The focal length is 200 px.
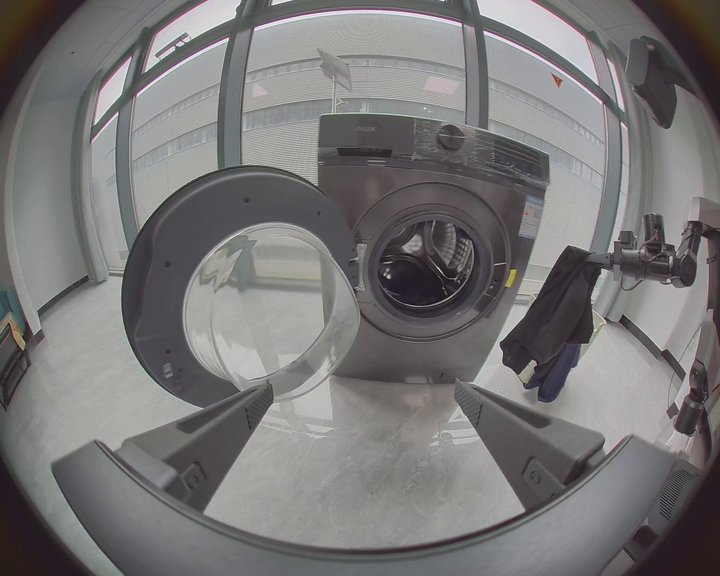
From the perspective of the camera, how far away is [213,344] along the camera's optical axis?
229 mm

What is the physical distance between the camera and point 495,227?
0.41 m

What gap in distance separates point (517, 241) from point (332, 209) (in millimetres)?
469

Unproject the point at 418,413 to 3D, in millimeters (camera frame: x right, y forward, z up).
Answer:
(205, 587, -438)

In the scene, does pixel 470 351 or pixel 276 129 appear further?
pixel 276 129

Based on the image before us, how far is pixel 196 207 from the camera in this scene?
6.99 inches

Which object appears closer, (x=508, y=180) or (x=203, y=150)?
(x=508, y=180)

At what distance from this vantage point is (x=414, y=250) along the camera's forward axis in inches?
28.95

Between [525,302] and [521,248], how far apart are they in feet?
4.13

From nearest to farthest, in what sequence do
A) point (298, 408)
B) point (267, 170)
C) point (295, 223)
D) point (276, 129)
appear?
point (267, 170) < point (295, 223) < point (298, 408) < point (276, 129)

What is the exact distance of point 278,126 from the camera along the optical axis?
3.065 feet

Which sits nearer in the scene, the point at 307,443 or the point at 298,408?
the point at 307,443

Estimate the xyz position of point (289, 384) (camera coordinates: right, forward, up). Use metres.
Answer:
(-0.133, 0.337, -0.186)

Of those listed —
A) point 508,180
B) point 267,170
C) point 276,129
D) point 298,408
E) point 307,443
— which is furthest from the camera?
point 276,129

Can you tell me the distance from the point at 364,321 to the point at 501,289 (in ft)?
1.36

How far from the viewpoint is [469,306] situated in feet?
1.70

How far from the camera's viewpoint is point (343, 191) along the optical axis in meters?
0.41

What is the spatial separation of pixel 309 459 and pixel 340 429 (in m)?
0.13

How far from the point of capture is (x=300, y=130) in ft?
3.11

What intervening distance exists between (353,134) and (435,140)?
6.88 inches

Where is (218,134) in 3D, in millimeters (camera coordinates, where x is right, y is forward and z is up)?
(-853, 824, 922)

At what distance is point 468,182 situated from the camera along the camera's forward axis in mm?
371

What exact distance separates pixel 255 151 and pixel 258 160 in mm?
68
